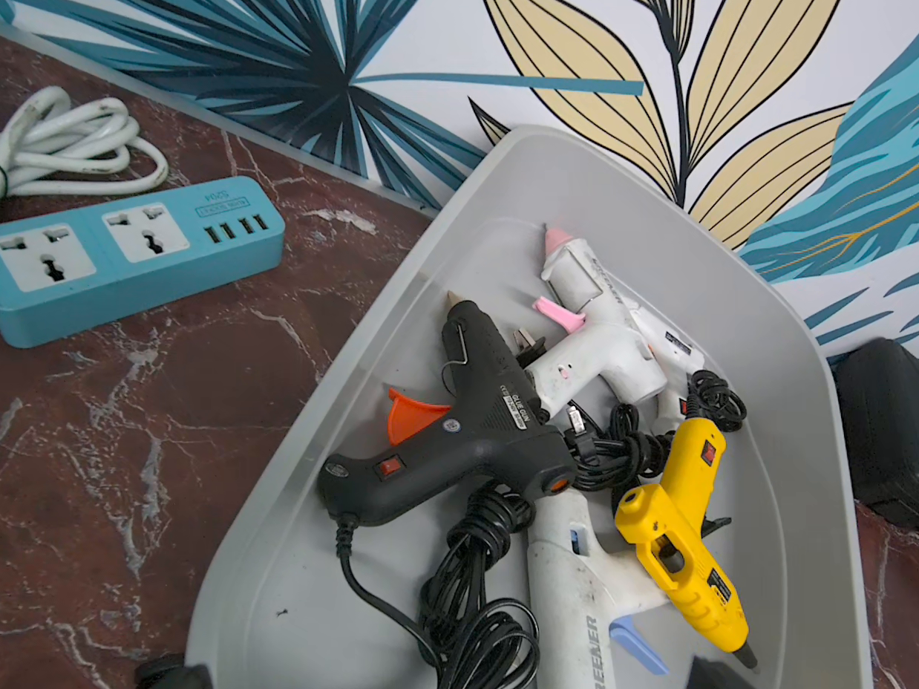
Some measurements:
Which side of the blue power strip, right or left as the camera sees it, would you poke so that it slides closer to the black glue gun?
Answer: left
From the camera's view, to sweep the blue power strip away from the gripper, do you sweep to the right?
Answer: no
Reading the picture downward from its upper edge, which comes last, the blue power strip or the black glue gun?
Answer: the black glue gun
